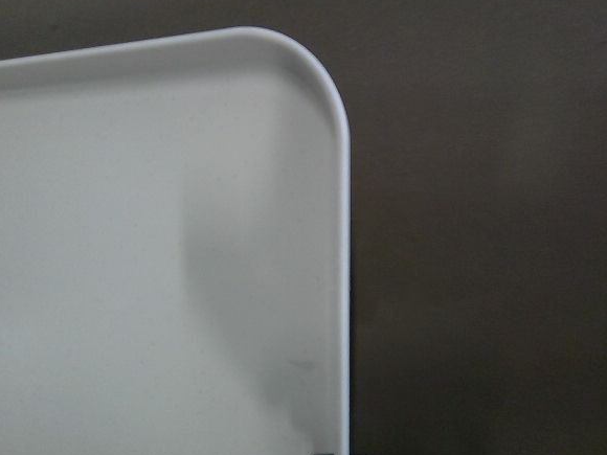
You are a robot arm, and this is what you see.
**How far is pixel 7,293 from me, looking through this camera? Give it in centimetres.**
21.9 cm

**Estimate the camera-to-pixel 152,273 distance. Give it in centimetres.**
20.1 cm

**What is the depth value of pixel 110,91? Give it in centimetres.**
20.5 cm

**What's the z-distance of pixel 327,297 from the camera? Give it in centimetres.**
18.6 cm

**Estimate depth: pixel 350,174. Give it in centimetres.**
21.7 cm

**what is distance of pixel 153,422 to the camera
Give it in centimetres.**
20.2 cm

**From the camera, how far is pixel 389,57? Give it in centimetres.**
20.2 cm

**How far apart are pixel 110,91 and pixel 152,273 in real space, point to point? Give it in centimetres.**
8.0 cm

